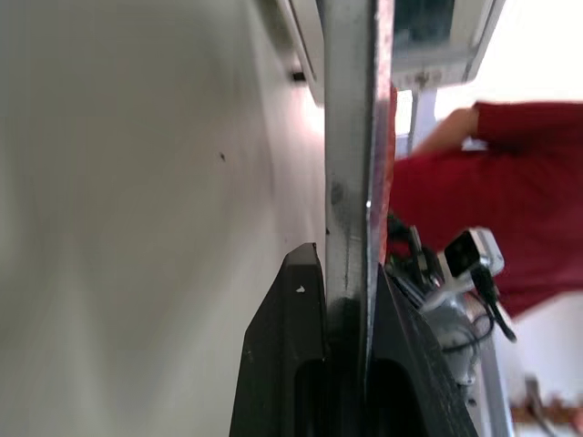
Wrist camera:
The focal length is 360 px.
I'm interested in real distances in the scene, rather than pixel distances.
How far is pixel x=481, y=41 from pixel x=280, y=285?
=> approximately 33.5 cm
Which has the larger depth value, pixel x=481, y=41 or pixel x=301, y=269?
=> pixel x=481, y=41
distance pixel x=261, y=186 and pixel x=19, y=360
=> approximately 20.6 cm
